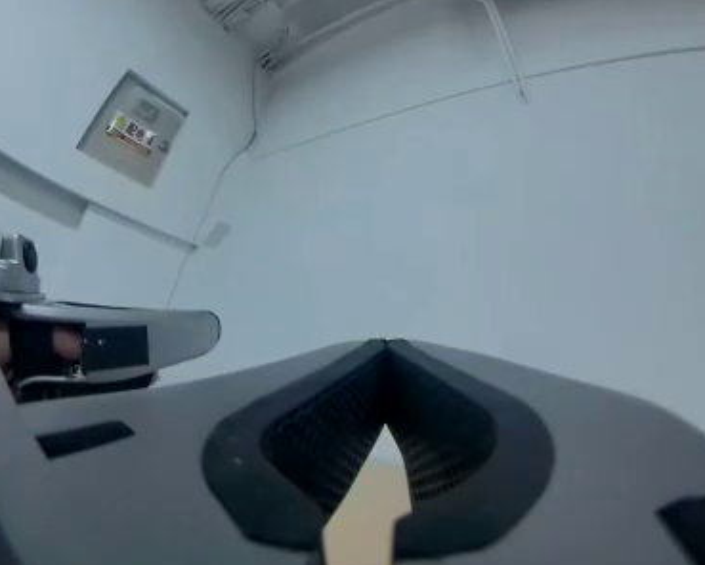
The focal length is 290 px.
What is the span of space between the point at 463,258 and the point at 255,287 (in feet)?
3.239

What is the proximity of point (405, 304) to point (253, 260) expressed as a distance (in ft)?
2.856

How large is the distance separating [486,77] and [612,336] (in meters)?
1.058

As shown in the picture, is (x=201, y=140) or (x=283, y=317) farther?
(x=201, y=140)

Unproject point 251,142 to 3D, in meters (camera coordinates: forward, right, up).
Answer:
(1.822, -0.738, 0.950)

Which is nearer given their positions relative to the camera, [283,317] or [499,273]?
[499,273]

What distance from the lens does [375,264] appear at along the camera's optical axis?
105.5cm

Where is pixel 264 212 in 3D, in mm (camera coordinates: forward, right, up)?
(1502, -478, 359)

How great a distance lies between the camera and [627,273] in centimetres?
58.6

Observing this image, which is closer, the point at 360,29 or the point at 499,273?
the point at 499,273

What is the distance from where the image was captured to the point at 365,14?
1329 millimetres

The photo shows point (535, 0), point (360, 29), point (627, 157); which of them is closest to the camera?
point (627, 157)

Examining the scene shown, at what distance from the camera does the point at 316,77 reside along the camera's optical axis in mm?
1595

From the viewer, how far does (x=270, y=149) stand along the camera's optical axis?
5.385ft

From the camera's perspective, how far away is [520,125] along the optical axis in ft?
2.646

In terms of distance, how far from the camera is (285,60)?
5.855 feet

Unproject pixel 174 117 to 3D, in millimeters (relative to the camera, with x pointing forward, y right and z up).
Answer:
(1424, -1111, 926)

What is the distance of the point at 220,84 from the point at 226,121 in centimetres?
27.1

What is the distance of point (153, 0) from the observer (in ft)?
3.534

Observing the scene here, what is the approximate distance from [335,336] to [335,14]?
2193mm

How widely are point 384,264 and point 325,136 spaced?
81.9cm

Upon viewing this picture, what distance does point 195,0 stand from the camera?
128.3 cm

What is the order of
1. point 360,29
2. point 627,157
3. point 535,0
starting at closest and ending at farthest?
point 627,157
point 535,0
point 360,29
